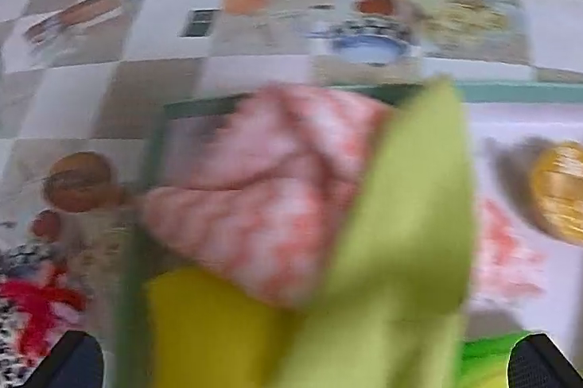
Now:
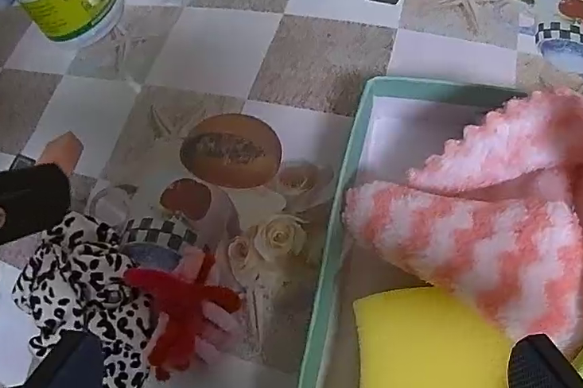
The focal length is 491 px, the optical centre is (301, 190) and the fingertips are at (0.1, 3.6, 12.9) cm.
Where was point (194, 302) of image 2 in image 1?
[45, 303]
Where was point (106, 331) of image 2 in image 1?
out of view
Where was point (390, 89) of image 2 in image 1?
[181, 111]
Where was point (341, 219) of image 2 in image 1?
[135, 221]
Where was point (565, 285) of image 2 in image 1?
[297, 247]
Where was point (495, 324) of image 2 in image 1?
[236, 287]
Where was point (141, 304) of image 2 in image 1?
[14, 310]
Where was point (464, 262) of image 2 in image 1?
[207, 239]
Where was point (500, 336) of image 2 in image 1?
[245, 297]
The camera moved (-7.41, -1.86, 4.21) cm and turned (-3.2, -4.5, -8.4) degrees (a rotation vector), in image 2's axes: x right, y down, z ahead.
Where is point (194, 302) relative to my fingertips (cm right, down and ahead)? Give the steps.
Match in image 1: (45, 303)
Lens distortion: too large to triangulate
Depth by eye ≈ 18.7 cm
Right of the camera ≈ -4.2 cm
Down from the camera ≈ 4.4 cm
Offset = (right, down, depth) - fingertips = (-4.2, 4.4, 18.7) - (0.1, 3.6, 12.9) = (-4.3, 0.8, 5.8) cm
Would closing now pinch that exact spot? no
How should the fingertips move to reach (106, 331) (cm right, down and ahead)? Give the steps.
Match in image 1: out of view, so can't triangulate
Depth by eye ≈ 18.4 cm
Right of the camera ≈ -8.0 cm
Down from the camera ≈ 5.8 cm
Offset = (right, down, depth) - fingertips = (-8.0, 5.8, 18.4) - (0.1, 3.6, 12.9) = (-8.1, 2.2, 5.5) cm
Would closing now pinch that exact spot? no
